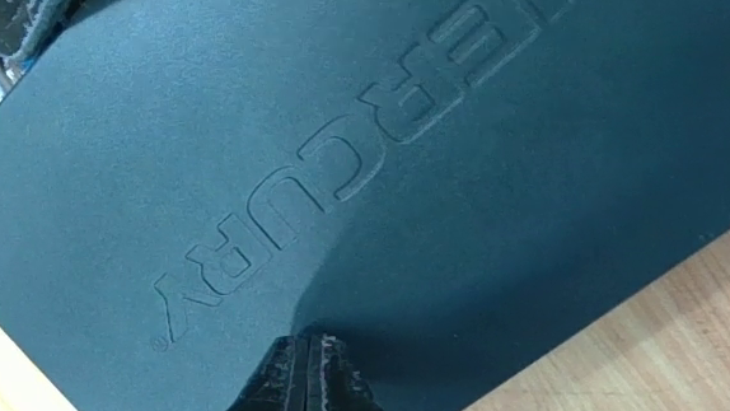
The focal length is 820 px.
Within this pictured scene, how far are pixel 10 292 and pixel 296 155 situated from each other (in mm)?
65

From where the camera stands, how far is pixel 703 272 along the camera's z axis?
0.524 ft

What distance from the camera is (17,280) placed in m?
0.156

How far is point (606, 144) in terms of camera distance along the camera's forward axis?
13.4 centimetres

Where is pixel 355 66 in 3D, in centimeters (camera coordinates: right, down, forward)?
(-0.2, -2.3, 13.8)

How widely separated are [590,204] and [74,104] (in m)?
0.091

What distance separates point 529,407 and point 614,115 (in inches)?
2.73

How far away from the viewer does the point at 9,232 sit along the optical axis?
154 mm

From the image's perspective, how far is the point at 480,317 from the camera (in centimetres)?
14.3

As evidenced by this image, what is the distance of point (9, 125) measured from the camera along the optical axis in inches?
5.86

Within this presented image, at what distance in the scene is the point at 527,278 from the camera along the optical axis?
0.460ft

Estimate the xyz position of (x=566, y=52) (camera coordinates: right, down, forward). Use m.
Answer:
(0.031, -0.023, 0.132)

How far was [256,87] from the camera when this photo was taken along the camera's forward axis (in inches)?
5.55

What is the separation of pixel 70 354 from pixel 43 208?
0.098ft

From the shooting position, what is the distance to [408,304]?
0.144 meters

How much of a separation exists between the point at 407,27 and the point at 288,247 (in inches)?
1.69

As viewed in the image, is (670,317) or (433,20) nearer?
(433,20)

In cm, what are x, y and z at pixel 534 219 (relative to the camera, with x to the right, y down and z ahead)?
(2.8, 0.3, 13.8)

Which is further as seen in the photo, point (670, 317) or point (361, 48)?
point (670, 317)

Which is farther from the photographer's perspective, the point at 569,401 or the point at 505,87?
the point at 569,401
